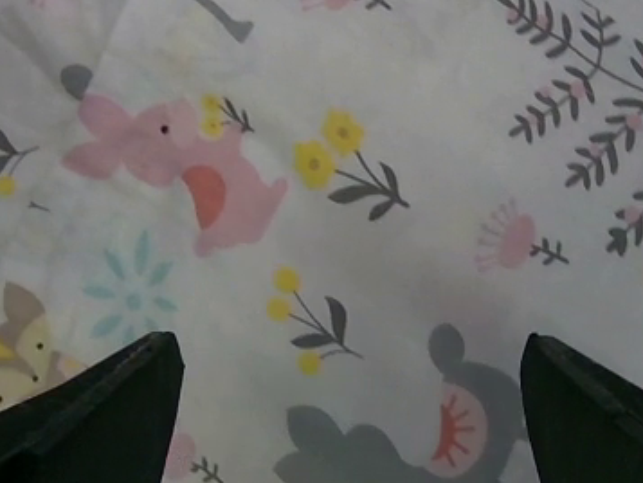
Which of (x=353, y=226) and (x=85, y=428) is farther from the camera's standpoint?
(x=353, y=226)

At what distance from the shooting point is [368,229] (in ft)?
0.78

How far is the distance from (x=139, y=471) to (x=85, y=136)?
0.500 feet

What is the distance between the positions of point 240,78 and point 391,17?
0.06 metres

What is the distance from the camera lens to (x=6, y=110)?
0.25 m

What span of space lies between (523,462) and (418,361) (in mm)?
47

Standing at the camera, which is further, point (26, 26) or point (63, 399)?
point (26, 26)

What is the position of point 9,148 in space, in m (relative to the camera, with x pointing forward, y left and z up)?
(0.247, 0.107, 0.032)

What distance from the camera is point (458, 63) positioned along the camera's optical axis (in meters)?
0.24

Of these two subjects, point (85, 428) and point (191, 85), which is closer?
point (85, 428)

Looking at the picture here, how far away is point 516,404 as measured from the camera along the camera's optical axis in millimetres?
233

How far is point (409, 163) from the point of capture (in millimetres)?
238

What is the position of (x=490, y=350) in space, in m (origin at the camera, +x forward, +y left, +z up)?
(0.236, -0.057, -0.037)

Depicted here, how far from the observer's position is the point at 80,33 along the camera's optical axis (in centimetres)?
24.6

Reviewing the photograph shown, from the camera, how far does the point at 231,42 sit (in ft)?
0.80

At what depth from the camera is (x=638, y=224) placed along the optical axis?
0.24 metres

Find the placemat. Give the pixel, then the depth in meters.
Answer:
[371,181], 0.237 meters

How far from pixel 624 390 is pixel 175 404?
8.9 centimetres
